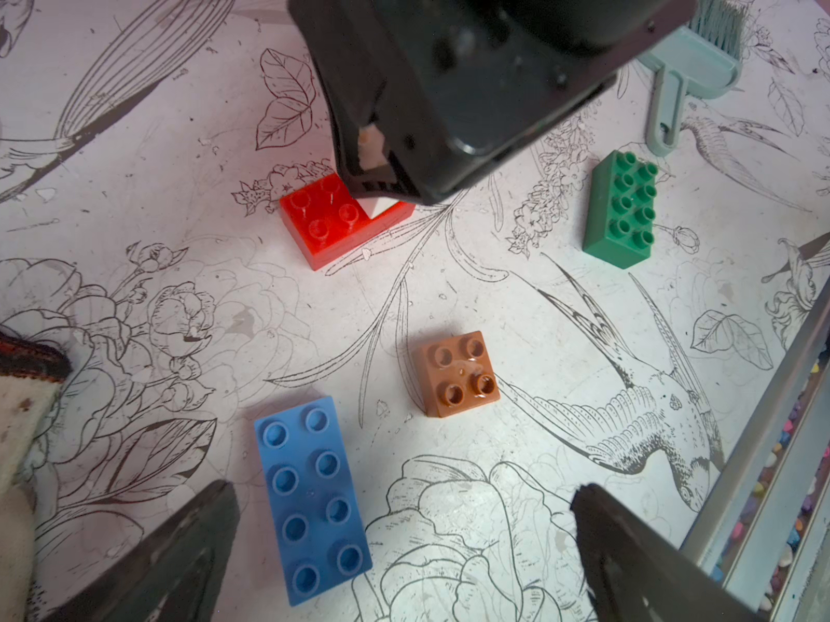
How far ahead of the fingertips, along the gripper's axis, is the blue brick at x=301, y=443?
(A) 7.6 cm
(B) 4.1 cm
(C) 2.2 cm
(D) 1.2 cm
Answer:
B
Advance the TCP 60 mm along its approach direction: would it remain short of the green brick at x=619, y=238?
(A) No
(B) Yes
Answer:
B
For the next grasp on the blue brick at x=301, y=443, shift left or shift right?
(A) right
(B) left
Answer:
B
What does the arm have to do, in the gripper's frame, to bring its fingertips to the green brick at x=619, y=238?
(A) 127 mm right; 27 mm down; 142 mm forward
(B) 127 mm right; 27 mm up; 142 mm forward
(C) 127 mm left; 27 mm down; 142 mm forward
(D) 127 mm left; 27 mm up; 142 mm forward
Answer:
B
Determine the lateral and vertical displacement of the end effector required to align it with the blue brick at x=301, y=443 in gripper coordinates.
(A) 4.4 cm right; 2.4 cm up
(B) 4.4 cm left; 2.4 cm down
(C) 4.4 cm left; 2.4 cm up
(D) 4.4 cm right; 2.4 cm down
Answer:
B
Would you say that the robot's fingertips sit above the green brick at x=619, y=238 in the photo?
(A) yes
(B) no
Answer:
B
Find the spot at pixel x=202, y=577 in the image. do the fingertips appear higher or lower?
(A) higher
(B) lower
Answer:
A
